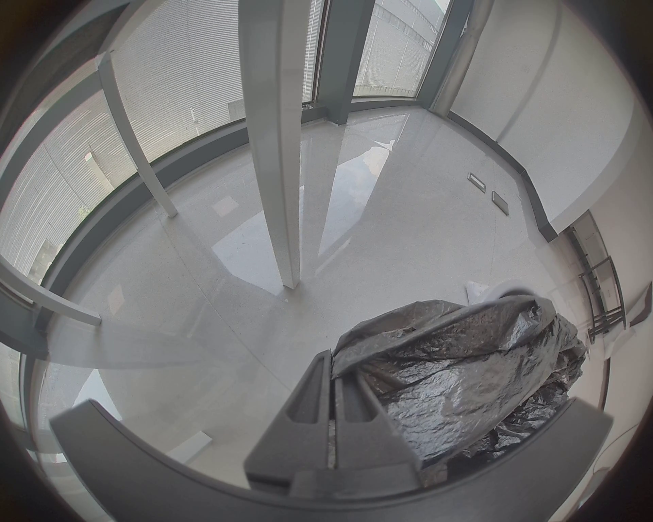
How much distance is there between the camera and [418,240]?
418mm

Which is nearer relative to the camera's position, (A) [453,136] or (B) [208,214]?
(B) [208,214]

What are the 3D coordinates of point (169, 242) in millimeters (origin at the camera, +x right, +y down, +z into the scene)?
(-365, -45, 323)

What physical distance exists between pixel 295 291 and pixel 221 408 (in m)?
0.246

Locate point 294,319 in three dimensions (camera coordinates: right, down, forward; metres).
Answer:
(-0.056, 0.102, 0.298)

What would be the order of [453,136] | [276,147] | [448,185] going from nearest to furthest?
[276,147] → [448,185] → [453,136]

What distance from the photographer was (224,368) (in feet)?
0.789

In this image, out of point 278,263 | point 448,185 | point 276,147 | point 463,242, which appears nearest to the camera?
point 276,147

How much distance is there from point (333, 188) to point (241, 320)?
1.273 feet

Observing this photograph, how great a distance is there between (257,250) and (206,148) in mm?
401

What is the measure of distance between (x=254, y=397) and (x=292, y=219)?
11.07 inches

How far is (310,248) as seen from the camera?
0.365 metres

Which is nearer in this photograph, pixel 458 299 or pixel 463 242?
pixel 458 299

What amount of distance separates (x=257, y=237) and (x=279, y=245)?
0.190 metres

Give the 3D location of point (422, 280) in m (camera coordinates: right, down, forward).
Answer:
(0.216, 0.042, 0.368)

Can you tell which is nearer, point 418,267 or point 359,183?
point 418,267

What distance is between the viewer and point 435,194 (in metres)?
0.528

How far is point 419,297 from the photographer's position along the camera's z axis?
0.348 metres

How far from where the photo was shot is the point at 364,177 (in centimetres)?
50.3

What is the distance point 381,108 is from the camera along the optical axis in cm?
91.8

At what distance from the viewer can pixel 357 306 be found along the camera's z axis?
323 mm

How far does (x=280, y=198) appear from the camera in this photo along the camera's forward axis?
130mm

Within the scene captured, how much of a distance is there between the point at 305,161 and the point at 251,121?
0.481 metres
